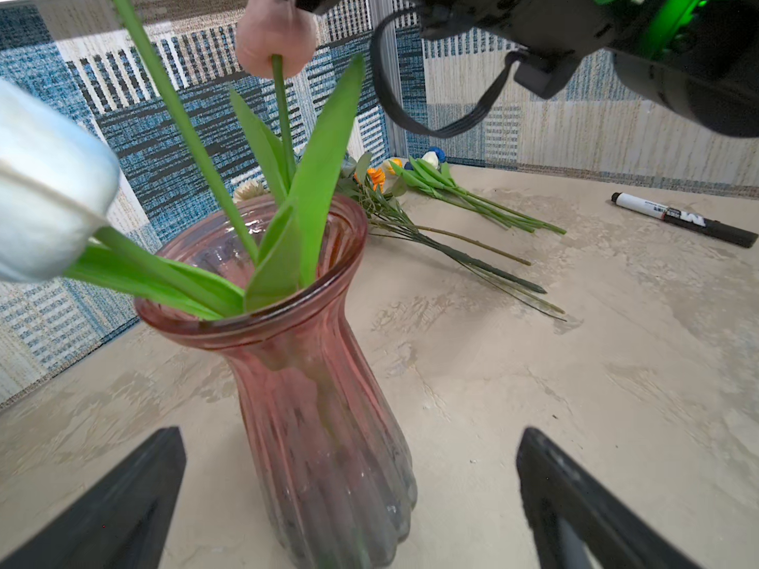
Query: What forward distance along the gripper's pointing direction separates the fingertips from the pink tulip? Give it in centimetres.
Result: 10.6cm forward.
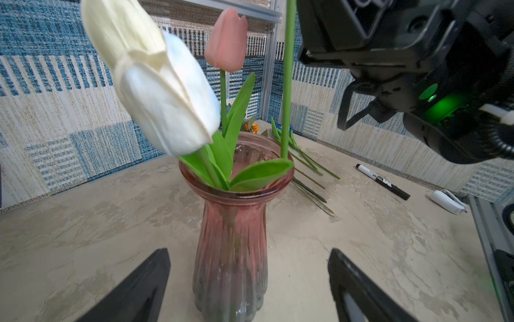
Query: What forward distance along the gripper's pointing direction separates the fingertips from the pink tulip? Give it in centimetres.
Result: 10.8cm forward.
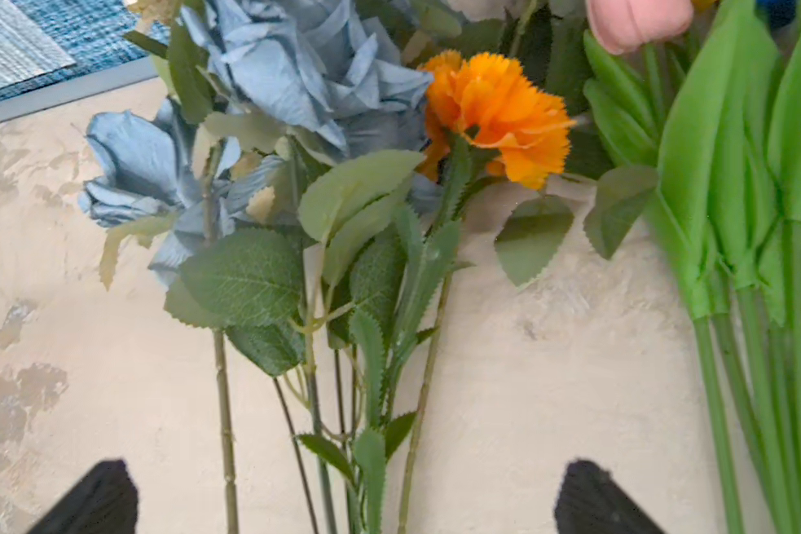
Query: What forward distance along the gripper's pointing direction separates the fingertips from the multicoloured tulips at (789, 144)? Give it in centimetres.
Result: 12.7cm forward.
